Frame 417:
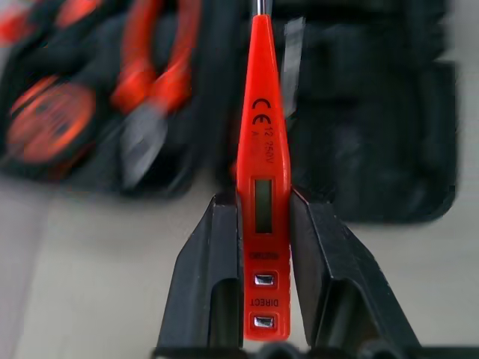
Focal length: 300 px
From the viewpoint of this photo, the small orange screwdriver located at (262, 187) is 9 centimeters away.
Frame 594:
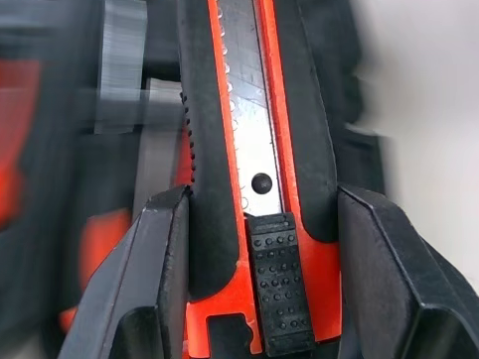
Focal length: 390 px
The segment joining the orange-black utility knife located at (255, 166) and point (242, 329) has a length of 4 centimeters.
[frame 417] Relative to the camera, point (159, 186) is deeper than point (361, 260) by 11 centimeters.
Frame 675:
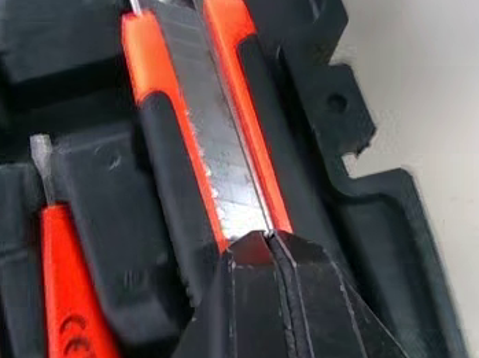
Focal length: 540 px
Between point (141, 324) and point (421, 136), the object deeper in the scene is point (421, 136).
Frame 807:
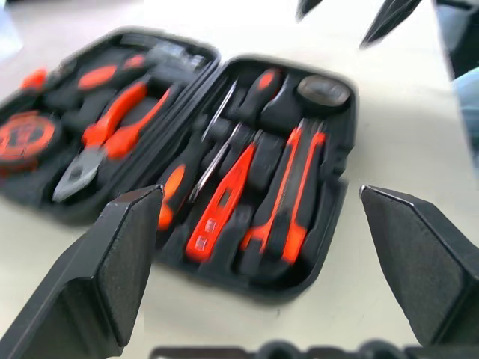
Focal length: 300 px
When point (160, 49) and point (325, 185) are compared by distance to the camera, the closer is point (325, 185).
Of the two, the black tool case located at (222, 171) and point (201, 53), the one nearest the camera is the black tool case located at (222, 171).
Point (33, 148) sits 22 centimeters from the camera.
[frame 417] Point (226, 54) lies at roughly 19 centimeters from the camera.
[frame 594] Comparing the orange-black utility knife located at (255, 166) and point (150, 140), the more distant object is point (150, 140).
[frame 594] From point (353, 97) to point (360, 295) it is 12 centimeters.
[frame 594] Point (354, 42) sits 20 centimeters from the camera.
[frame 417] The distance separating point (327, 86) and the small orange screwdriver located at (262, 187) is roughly 13 centimeters.
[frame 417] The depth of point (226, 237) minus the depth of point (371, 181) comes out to -10 centimeters.
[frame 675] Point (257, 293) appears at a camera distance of 7 centimeters.
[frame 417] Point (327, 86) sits 19 centimeters from the camera.
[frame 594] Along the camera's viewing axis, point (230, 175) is 10 centimeters out.
